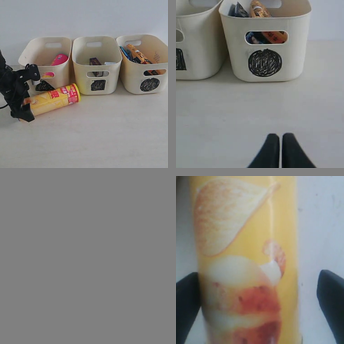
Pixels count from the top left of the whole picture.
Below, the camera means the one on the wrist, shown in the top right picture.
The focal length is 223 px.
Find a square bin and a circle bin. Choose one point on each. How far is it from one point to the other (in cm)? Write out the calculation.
Square bin: pixel (197, 58), depth ≈ 45.7 cm
Circle bin: pixel (288, 53), depth ≈ 44.1 cm
Gap in the image plane ≈ 18.5 cm
Depth gap = 45.7 − 44.1 = 1.6 cm
Straight-line distance = √(gap in the image plane² + depth gap²) = √(18.5² + 1.6²) = 18.6 cm
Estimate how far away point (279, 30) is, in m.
0.404
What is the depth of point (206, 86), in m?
0.475
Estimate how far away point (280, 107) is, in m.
0.419
